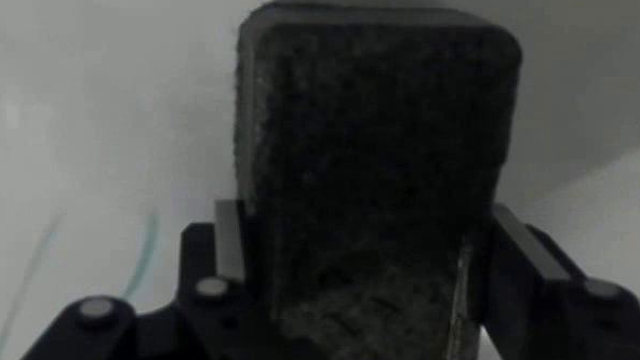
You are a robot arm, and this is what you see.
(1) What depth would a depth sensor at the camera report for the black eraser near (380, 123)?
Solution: 13.9 centimeters
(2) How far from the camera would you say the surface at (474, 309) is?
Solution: 15.7 centimeters
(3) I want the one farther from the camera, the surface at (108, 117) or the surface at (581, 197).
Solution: the surface at (581, 197)
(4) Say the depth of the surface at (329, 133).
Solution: 13.7 centimeters
